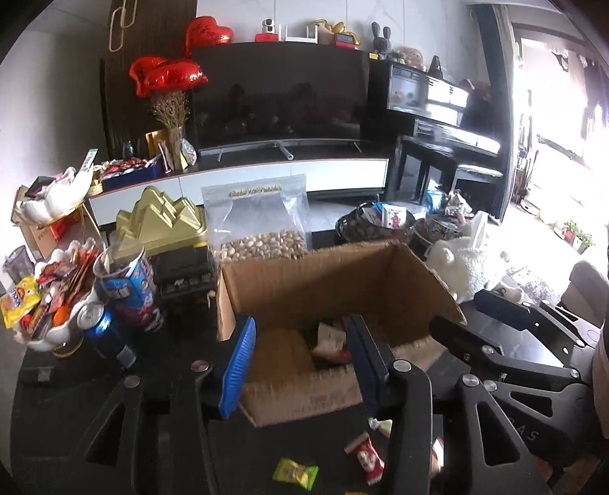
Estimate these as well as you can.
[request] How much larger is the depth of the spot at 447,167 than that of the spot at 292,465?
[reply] Approx. 1.26 m.
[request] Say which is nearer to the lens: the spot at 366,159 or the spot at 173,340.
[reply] The spot at 173,340.
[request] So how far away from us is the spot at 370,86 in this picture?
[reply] Approx. 1.42 m.
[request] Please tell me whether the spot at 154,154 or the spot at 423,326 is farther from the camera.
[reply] The spot at 154,154.
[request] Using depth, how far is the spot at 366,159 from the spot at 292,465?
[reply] Approx. 1.53 m.
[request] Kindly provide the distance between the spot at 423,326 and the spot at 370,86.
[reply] Approx. 1.77 m.
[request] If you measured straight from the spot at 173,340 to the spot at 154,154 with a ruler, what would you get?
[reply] Approx. 1.40 m.
